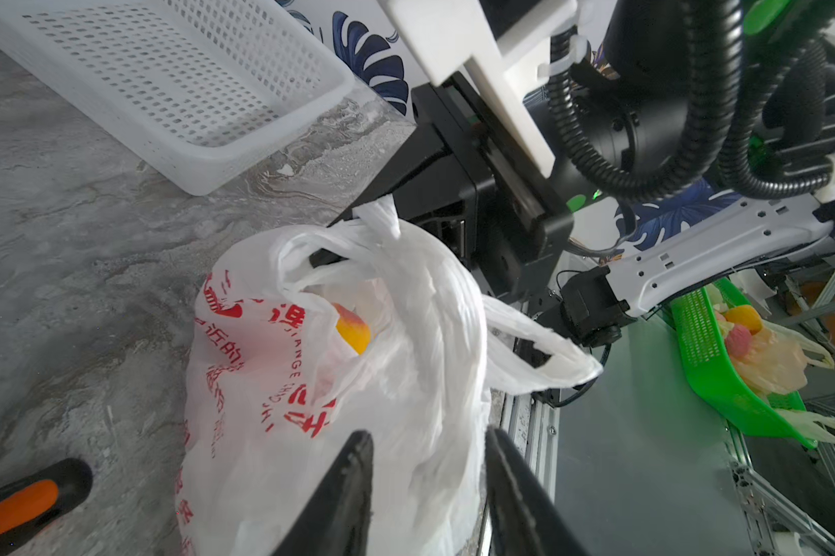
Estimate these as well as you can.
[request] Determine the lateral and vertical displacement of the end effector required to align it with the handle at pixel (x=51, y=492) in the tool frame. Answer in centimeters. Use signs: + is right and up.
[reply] -22.4, -11.9
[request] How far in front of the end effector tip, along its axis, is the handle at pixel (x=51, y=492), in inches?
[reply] 2.3
